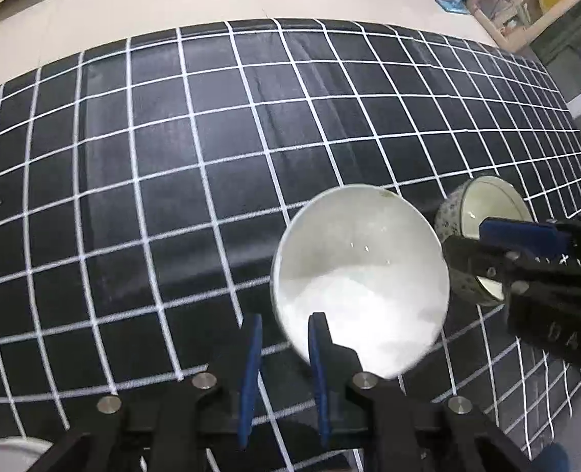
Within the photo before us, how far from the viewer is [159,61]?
237 millimetres

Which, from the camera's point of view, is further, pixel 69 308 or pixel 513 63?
pixel 513 63

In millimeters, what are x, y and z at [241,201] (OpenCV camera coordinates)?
(-35, -25, 223)

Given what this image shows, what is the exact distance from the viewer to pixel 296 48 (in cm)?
27.2

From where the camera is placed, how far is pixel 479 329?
0.801 ft

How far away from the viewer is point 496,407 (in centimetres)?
22.9

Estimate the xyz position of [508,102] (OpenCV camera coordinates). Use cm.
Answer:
(32.0, -19.5, 34.5)

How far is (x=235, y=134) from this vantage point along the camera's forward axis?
235 mm

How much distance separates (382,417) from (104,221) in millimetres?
212

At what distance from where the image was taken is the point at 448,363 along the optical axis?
229mm

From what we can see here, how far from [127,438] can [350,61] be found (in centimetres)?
33.9

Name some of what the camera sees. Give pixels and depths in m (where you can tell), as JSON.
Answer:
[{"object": "black checked tablecloth", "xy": [124, 181], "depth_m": 0.206}, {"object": "large white bowl", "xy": [359, 283]}]

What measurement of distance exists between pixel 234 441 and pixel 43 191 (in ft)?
0.772

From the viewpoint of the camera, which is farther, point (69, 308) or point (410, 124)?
point (410, 124)

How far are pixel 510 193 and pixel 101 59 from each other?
392 mm

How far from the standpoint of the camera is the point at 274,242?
0.222 metres

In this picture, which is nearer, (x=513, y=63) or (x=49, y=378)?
(x=49, y=378)

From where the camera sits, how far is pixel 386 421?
2.44 inches
